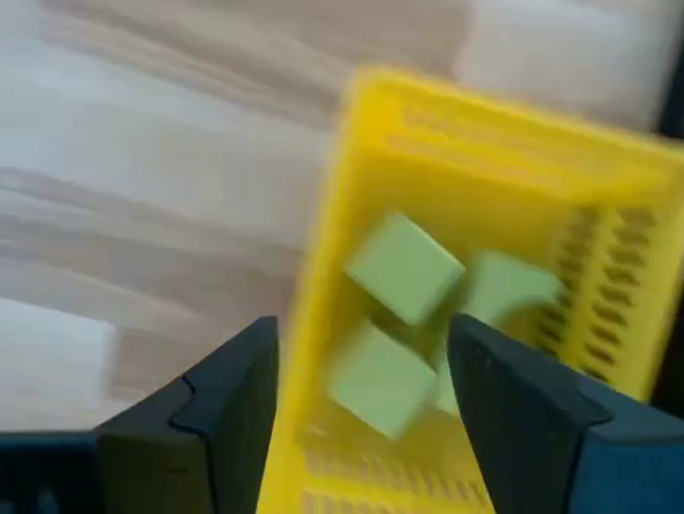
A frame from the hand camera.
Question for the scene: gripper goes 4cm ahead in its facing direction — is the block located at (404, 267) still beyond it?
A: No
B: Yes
B
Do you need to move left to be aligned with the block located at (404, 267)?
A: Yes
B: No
B
